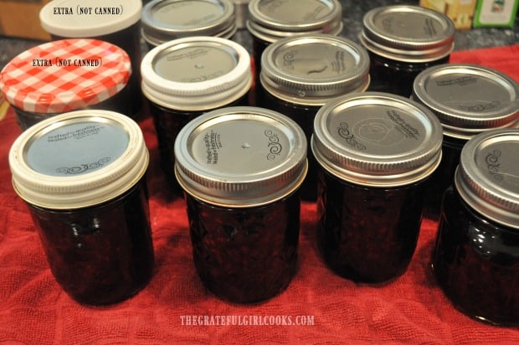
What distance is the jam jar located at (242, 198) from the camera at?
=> 17.3 in
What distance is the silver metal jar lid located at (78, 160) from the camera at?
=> 18.1 in
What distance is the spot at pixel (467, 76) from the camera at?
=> 21.2 in
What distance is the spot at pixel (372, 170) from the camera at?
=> 17.7 in
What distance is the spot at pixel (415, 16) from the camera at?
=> 24.1 in
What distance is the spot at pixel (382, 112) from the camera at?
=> 19.5 in
